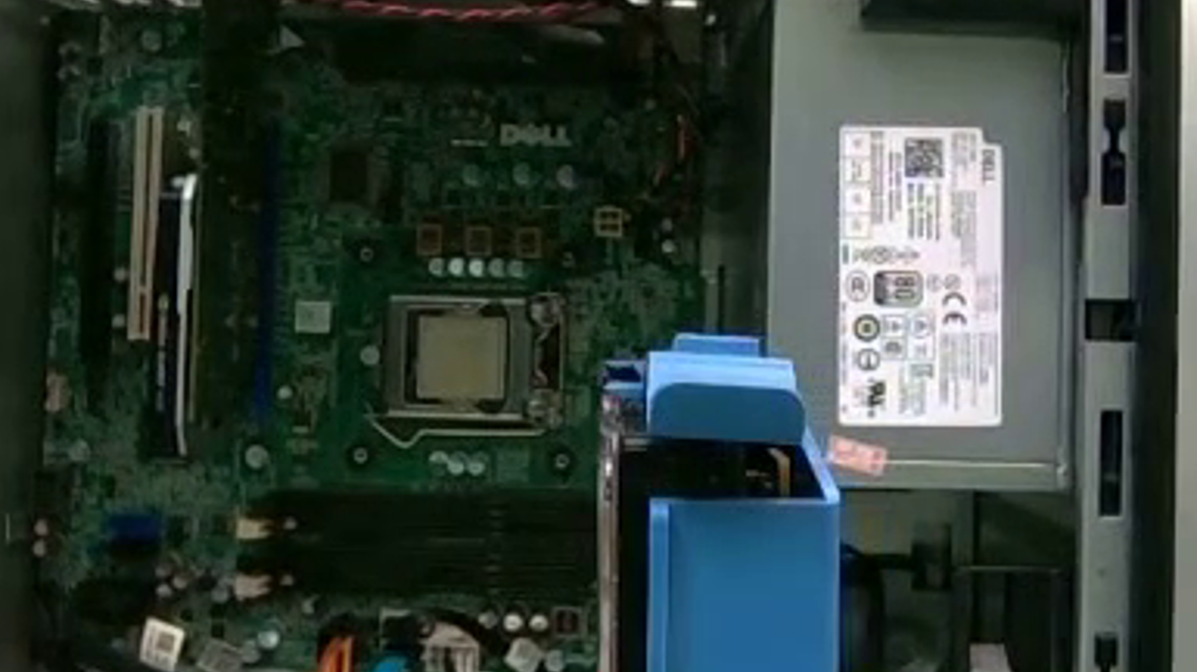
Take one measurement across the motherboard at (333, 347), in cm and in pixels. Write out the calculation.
Physical size ≈ 20.6 cm
Edges: (52, 336), (605, 358)
Apparent size = sqrt((605 - 52)^2 + (358 - 336)^2) = 553 px
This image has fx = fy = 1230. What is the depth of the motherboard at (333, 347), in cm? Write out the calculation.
Depth = focal length * physical size / apparent size = 1230 * 20.6 / 553 = 45.8 cm
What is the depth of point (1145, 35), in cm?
30.8
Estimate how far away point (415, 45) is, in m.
0.352
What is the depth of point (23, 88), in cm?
44.0
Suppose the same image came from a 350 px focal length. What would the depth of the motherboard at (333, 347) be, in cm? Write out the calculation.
Depth = focal length * physical size / apparent size = 350 * 20.6 / 553 = 13.0 cm
